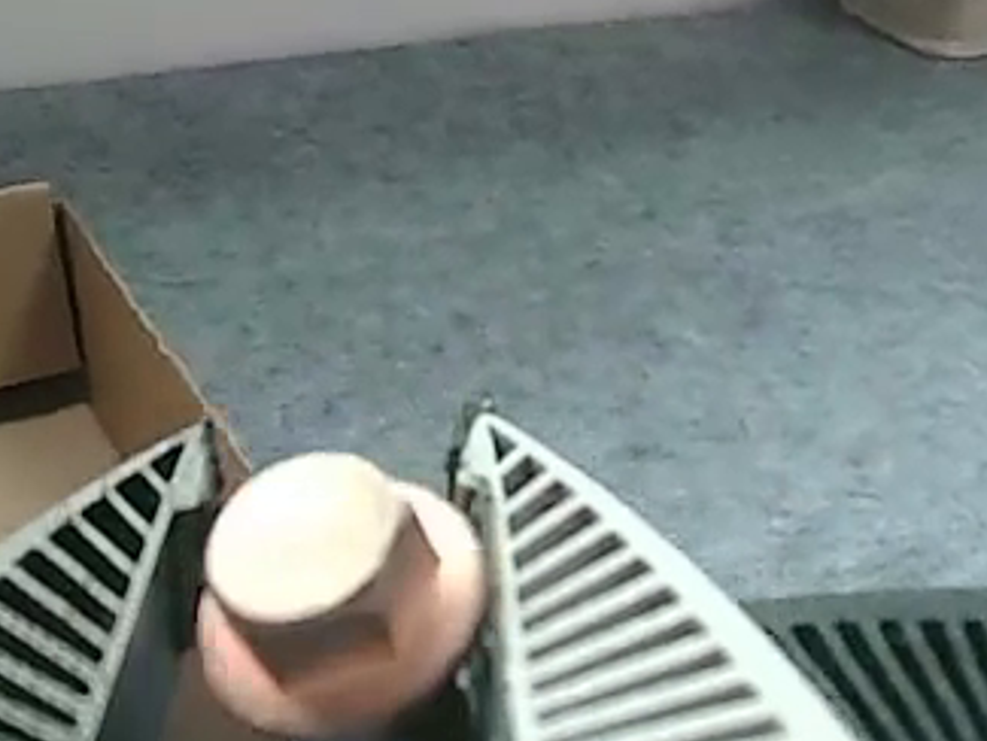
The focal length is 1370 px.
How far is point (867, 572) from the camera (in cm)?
33.8
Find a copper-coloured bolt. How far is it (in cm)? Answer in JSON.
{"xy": [320, 578], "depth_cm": 10.2}
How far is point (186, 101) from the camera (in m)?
0.51
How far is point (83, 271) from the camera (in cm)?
34.9
